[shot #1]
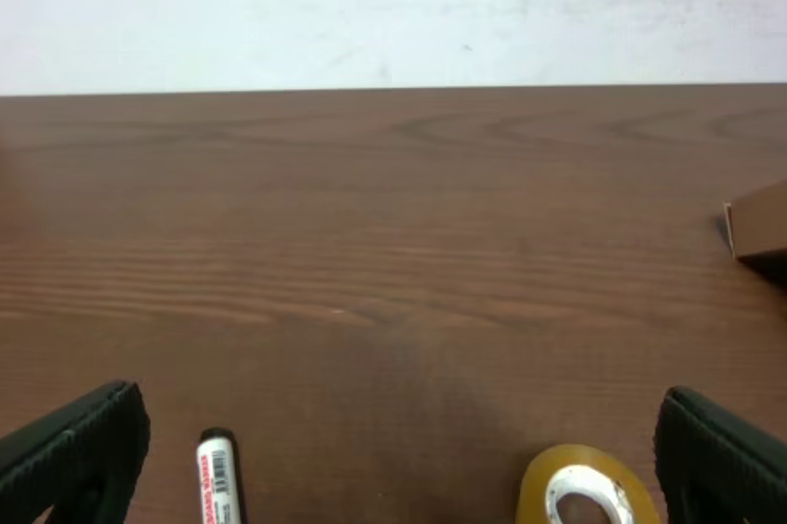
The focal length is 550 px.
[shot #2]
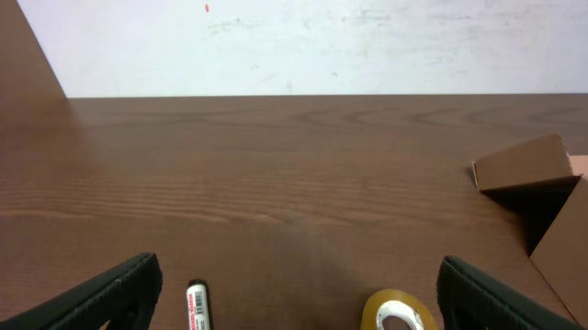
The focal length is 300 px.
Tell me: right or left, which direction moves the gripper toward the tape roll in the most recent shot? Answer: right
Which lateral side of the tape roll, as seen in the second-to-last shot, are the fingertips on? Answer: left
